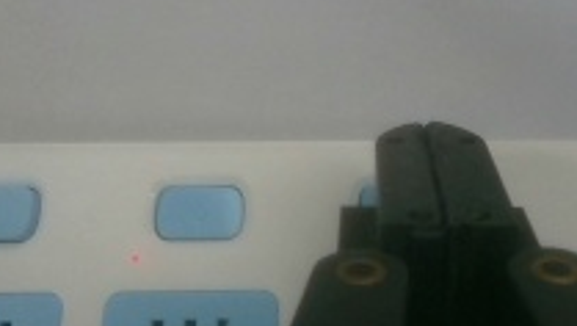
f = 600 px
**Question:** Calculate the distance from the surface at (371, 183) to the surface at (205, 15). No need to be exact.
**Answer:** Around 8 centimeters.

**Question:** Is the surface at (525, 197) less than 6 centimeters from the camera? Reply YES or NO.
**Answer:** NO

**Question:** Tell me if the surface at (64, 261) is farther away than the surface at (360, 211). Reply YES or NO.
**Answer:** YES

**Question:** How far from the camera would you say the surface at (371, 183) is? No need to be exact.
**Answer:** Close to 13 centimeters.

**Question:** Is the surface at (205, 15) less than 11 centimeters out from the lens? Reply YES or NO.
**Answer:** NO

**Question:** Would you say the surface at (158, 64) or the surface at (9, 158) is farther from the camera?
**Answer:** That would be the surface at (158, 64).

